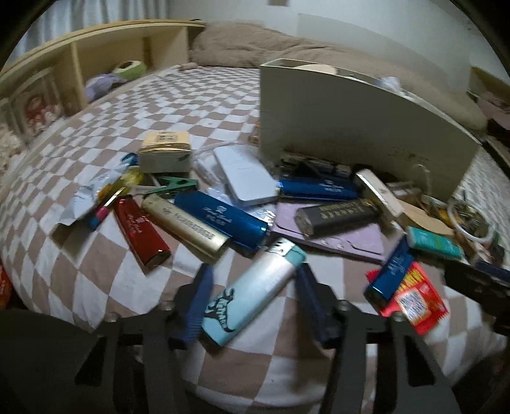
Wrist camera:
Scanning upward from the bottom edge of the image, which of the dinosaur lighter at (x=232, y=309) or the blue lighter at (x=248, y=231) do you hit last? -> The blue lighter.
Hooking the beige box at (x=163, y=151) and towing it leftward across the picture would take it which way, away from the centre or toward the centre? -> Away from the centre.
